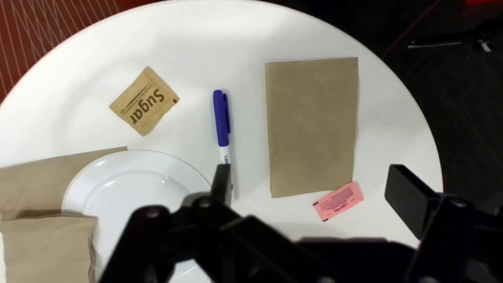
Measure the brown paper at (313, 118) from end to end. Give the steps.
Real span ≈ 16.1 cm
Opposite edges: (311, 61), (316, 191)
Apparent span = √((316 − 311)² + (191 − 61)²) = 130 px
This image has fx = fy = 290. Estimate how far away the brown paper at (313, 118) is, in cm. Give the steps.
Distance from the camera = focal length × real span ÷ apparent span = 290 × 16.1 ÷ 130 = 35.9 cm
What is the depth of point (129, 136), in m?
0.329
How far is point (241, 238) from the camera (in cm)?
8.8
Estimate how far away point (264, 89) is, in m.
0.327
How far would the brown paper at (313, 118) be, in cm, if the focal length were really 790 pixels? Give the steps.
Distance from the camera = focal length × real span ÷ apparent span = 790 × 16.1 ÷ 130 = 97.8 cm
